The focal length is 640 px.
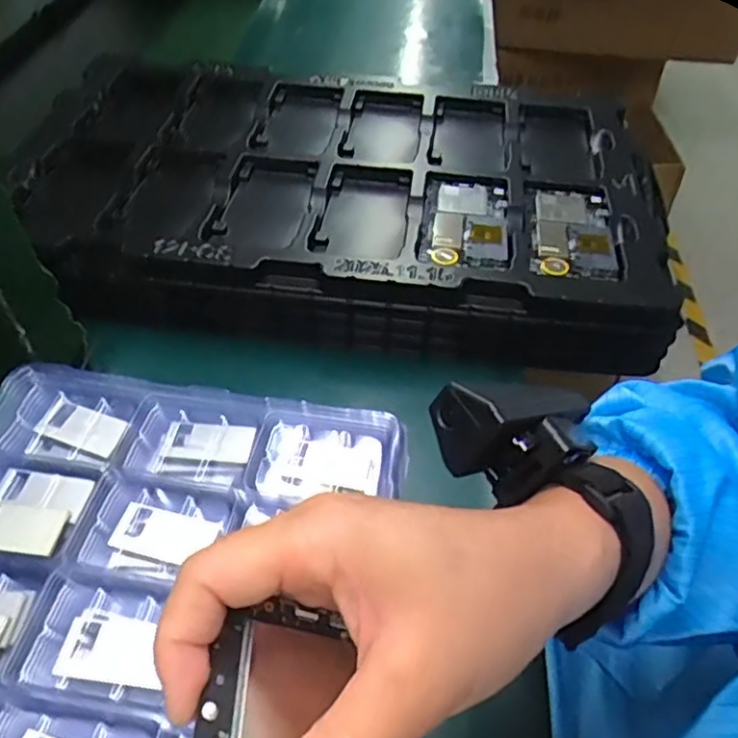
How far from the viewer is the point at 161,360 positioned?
526mm

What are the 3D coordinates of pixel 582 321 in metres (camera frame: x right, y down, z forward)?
(0.154, -0.034, 0.458)

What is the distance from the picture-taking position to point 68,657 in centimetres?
25.2

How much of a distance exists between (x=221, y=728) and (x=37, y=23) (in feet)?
4.01

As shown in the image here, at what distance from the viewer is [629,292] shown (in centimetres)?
45.4

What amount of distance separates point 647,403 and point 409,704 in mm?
181

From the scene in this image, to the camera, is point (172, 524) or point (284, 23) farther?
point (284, 23)

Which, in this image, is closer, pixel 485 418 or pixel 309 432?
pixel 485 418

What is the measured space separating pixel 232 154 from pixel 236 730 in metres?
0.50

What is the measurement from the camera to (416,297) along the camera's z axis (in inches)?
18.37

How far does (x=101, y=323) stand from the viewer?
0.51 metres

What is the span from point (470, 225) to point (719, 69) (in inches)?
47.68

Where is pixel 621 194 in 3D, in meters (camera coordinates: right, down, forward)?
(0.219, -0.151, 0.551)

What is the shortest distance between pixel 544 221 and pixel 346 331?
0.613 ft

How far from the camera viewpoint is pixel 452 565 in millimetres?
180

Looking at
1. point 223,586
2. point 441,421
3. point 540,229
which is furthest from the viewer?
point 540,229

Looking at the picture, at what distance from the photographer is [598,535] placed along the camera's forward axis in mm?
209

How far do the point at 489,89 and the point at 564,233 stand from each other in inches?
10.24

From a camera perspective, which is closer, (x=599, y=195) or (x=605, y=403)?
(x=605, y=403)

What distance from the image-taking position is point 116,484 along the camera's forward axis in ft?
0.98

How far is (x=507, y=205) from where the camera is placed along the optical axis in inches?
21.14

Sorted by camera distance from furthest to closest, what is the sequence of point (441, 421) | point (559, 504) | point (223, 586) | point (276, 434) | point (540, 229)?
1. point (540, 229)
2. point (276, 434)
3. point (441, 421)
4. point (559, 504)
5. point (223, 586)

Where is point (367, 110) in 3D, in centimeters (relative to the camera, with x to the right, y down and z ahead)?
(-0.2, -27.3, 66.9)
